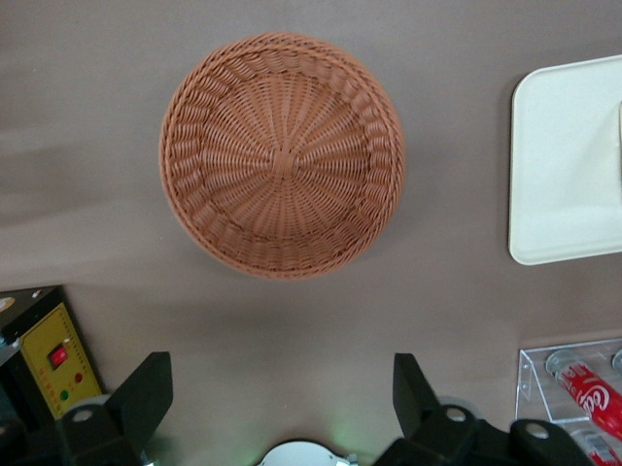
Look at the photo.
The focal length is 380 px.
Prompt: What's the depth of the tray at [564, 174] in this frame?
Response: Along the camera's viewing axis, the tray at [564, 174] is 50.8 cm out.

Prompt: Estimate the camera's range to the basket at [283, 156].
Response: From where the picture was taken, the basket at [283, 156] is about 48.2 cm away.

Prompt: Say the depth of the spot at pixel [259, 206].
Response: The distance between the camera and the spot at pixel [259, 206] comes out to 51.1 cm.

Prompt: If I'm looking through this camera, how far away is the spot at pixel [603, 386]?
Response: In this image, the depth of the spot at pixel [603, 386] is roughly 52.7 cm.

